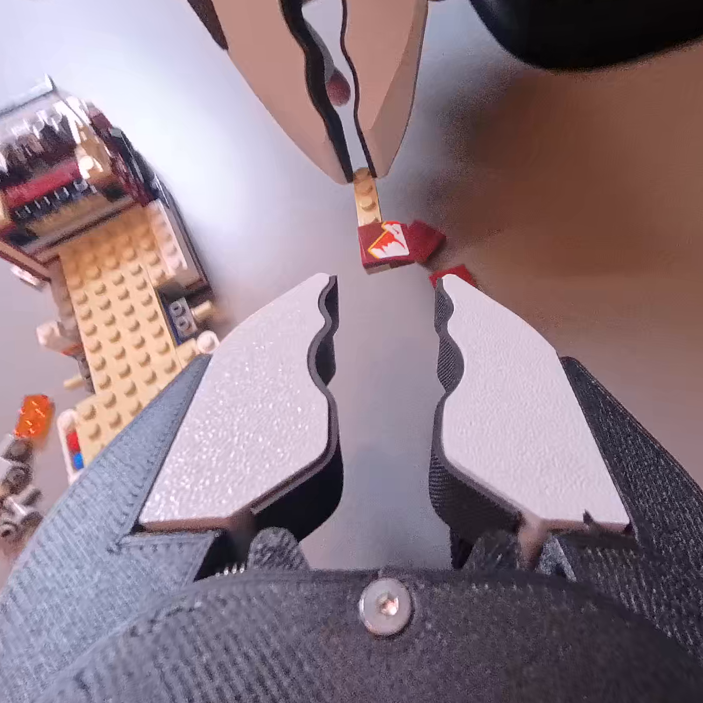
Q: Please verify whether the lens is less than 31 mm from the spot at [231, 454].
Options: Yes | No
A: No
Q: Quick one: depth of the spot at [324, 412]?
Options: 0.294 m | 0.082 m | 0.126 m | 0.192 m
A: 0.082 m
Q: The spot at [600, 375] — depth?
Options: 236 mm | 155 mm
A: 155 mm
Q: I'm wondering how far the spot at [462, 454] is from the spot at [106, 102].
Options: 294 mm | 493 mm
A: 294 mm
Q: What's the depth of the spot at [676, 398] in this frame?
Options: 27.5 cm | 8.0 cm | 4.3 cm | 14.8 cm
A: 14.8 cm
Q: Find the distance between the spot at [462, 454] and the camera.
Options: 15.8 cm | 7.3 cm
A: 7.3 cm
